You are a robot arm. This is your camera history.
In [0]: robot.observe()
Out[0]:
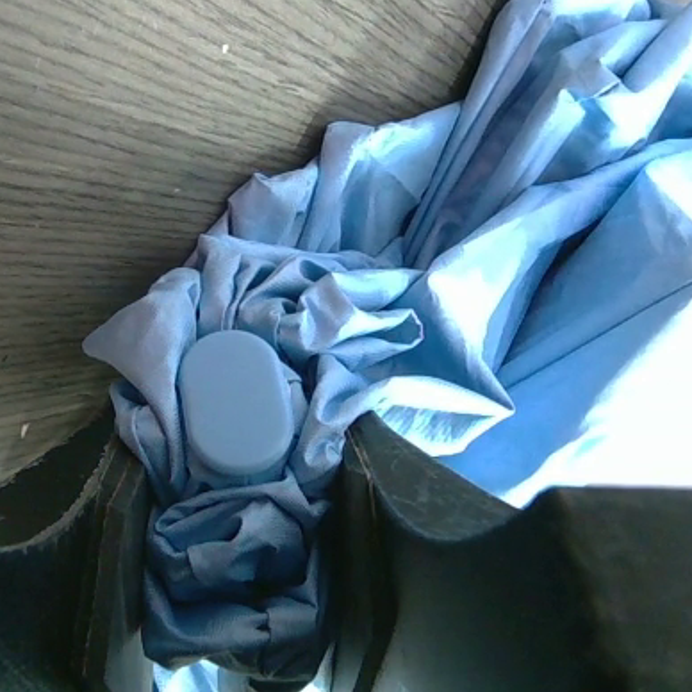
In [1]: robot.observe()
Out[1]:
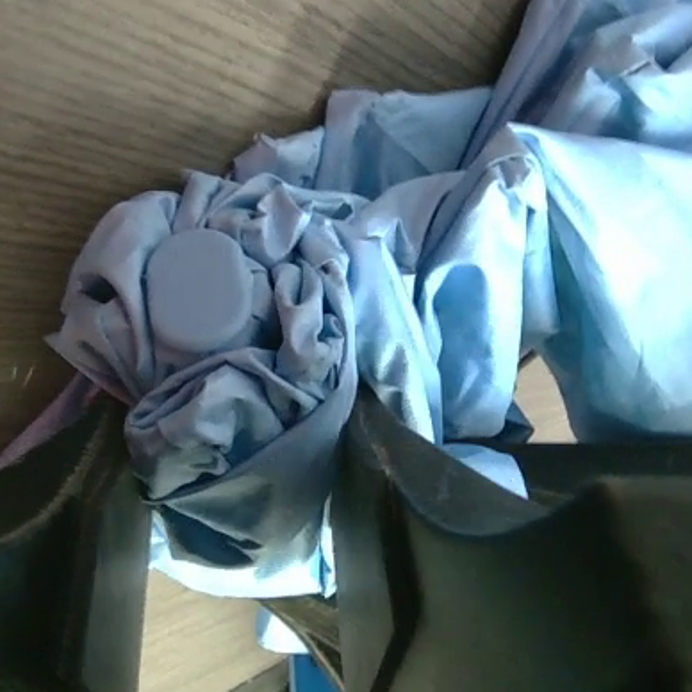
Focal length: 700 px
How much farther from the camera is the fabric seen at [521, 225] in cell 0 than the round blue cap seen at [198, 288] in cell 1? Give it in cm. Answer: 3.9
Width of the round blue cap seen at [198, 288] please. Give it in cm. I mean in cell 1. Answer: 1.7
